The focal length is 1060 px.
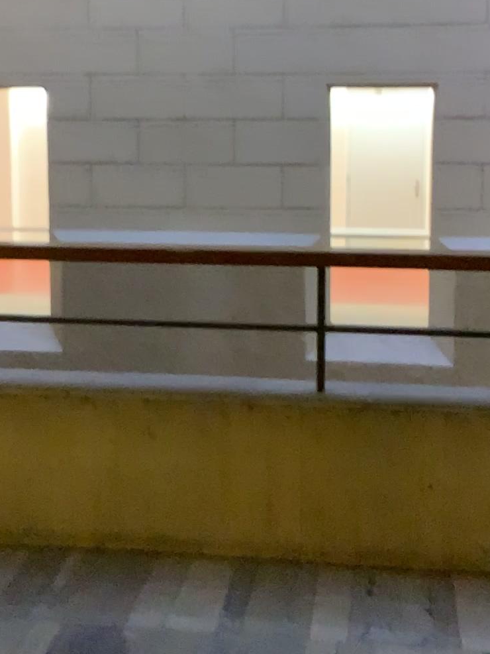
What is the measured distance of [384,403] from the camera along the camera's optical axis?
3191 mm

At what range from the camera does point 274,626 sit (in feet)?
9.50

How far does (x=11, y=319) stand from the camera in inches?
135

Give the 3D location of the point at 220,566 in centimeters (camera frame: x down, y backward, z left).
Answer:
(70, -323, 7)

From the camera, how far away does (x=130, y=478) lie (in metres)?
3.34

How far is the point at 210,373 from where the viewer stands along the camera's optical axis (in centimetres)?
327

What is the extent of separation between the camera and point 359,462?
3.24 m

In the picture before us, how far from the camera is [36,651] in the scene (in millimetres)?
2756

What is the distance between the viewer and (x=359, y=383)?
10.5 feet

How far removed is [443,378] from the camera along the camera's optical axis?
321 centimetres
